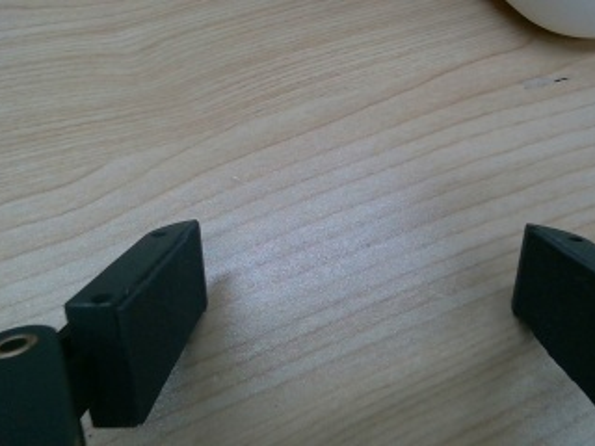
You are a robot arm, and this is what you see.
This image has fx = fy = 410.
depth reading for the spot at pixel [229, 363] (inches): 3.8
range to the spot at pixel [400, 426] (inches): 3.5
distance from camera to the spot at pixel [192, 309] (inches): 3.5
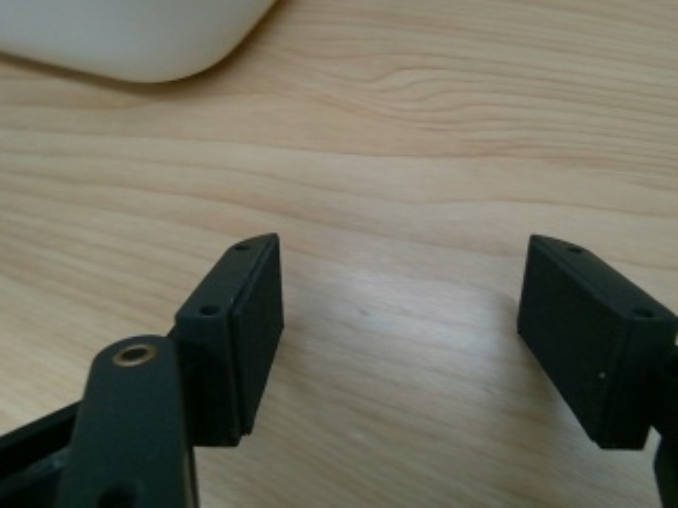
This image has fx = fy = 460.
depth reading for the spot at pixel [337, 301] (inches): 4.4
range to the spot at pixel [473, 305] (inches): 4.2
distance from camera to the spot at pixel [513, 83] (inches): 5.6
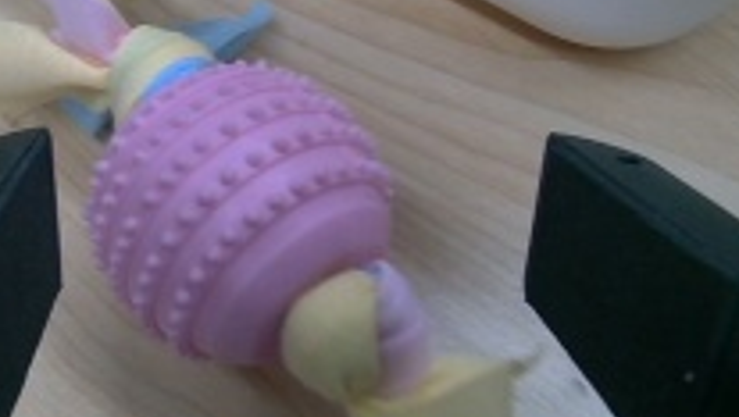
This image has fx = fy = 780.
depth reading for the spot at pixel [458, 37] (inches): 8.1
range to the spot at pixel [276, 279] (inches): 4.9
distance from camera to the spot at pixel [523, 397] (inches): 6.7
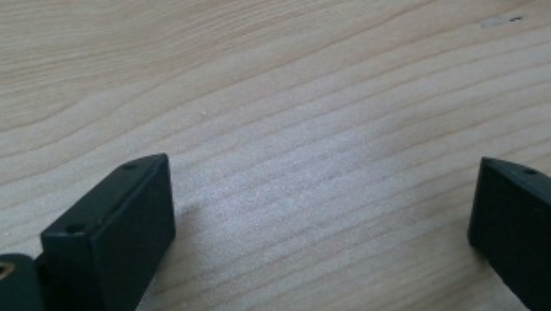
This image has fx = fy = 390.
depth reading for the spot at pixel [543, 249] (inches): 2.6
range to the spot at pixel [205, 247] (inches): 4.0
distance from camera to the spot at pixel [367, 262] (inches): 3.9
